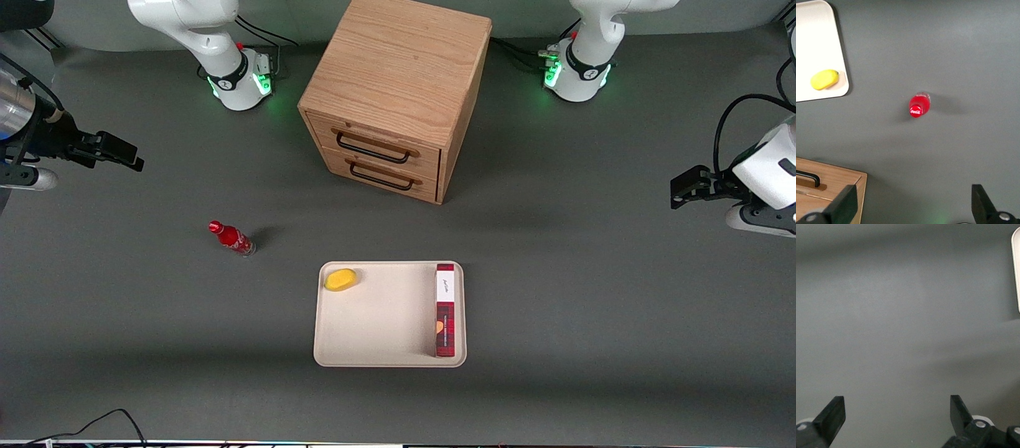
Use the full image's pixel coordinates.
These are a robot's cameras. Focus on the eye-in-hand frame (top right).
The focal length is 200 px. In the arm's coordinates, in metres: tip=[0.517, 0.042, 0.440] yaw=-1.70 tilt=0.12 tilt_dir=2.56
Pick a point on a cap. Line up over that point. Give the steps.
Cap: at (915, 109)
Where the gripper would land: (928, 107)
Gap right in the image ≈ -0.025 m
Gap up in the image ≈ 0.013 m
Image right, in the arm's axes = (cos(yaw), sin(yaw)) = (cos(-1.70), sin(-1.70)) = (-0.129, -0.992)
Image up, in the arm's axes = (-sin(yaw), cos(yaw)) = (0.992, -0.129)
Move = gap right * image right + gap up * image up = -0.025 * (-0.129, -0.992) + 0.013 * (0.992, -0.129) = (0.016, 0.023) m
New position = tip + move = (0.517, 0.042) + (0.016, 0.023) = (0.533, 0.065) m
Length of the move = sqrt(0.016^2 + 0.023^2) = 0.028 m
Lined up before moving (within 0.02 m)? 0.028 >= 0.02, so no
